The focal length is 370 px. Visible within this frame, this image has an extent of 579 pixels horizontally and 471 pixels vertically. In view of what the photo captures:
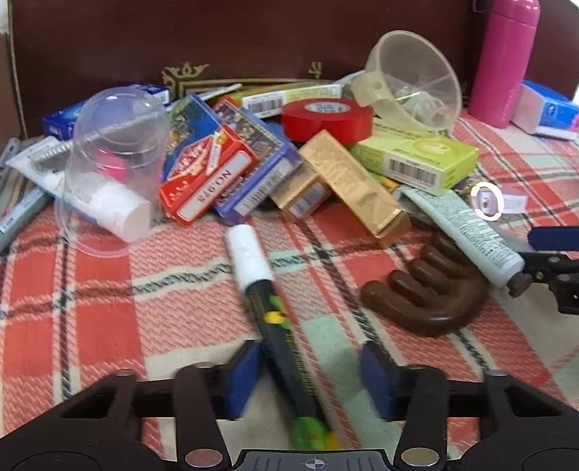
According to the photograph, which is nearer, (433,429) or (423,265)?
(433,429)

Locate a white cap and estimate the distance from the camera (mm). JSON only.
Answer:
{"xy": [250, 257], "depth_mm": 191}

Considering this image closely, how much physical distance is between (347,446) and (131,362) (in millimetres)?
103

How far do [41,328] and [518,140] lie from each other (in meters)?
0.52

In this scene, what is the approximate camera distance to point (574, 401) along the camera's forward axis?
14.8cm

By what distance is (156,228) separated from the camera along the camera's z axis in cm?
21.4

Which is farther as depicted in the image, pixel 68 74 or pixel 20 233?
pixel 68 74

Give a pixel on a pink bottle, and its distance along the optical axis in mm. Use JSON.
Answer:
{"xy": [501, 57], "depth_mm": 367}

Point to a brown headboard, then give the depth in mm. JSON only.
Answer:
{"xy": [248, 3], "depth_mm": 312}

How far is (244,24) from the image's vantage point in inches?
12.84

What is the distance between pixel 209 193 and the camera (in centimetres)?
21.0

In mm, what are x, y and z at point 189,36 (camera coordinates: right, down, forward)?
(-101, -198, 317)

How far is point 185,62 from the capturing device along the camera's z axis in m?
0.34

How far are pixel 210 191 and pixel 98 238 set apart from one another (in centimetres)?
7.5

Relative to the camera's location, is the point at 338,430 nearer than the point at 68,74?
Yes

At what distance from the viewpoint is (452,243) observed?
216 millimetres

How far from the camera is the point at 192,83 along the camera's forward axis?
35.2cm

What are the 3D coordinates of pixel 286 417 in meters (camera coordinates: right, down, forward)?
(-0.002, 0.075, 0.140)

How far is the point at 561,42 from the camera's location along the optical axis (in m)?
0.43

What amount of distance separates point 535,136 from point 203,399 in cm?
53.9
